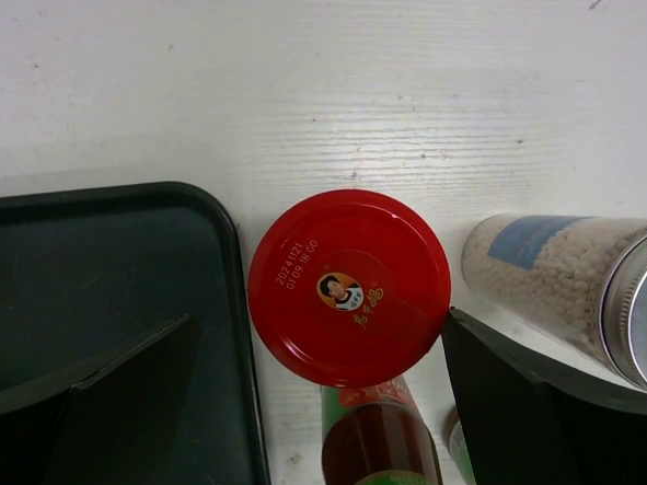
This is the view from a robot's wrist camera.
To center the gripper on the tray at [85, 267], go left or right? Confirmed: left.
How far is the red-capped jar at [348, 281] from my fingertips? The gap is 0.02 m.
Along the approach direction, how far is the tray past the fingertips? Roughly 0.09 m ahead of the tips.
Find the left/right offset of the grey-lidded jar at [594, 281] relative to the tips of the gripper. It's 0.09 m right.
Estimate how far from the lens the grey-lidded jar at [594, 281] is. Depth: 0.14 m.
